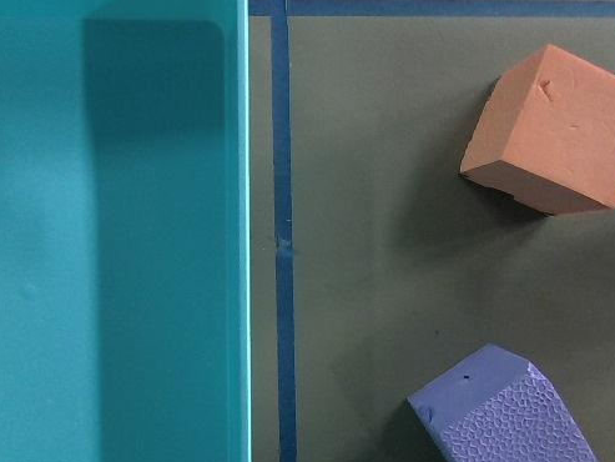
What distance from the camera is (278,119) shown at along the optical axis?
332mm

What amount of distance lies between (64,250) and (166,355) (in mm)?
82

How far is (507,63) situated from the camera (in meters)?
0.347

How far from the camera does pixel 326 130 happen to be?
33.5 centimetres

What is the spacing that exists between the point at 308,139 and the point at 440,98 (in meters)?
0.080

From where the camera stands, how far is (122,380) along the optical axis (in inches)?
12.60

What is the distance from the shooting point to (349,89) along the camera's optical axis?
1.105ft

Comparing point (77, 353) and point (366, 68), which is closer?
point (77, 353)

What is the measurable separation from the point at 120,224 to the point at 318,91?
0.442ft

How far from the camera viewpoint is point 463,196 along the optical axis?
0.344m

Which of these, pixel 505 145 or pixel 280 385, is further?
pixel 280 385

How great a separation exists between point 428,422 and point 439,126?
0.543 ft

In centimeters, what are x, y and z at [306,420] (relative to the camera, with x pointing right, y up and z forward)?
(-0.1, -11.0, 33.3)

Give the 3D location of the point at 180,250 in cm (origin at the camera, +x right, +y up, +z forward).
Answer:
(-7.2, -1.1, 32.4)

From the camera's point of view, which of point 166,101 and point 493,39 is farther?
point 493,39

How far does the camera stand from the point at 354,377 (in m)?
0.337

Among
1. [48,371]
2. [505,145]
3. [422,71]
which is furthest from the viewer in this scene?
[422,71]

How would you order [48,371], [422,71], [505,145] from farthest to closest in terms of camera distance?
1. [422,71]
2. [48,371]
3. [505,145]

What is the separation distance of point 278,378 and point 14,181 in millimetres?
185

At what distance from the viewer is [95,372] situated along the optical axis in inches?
12.54

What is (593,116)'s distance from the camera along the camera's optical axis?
0.954ft

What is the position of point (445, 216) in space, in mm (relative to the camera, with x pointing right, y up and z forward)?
(80, 8, 343)

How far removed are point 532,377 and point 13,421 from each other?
0.912ft
